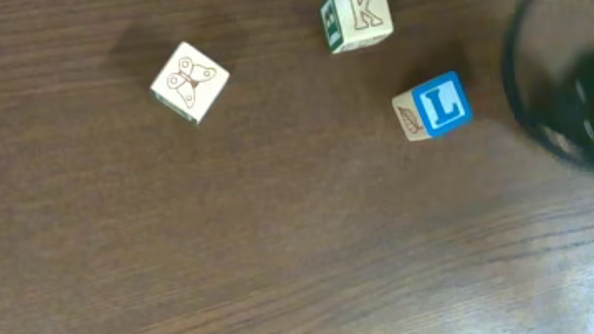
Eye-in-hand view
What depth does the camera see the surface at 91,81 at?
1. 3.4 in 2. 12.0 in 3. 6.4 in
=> 2
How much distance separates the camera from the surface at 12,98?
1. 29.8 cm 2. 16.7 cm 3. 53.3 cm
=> 1
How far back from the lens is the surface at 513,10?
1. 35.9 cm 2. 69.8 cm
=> 1
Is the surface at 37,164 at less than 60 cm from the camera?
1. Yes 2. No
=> 1
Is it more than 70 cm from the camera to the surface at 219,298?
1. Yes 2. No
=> 2
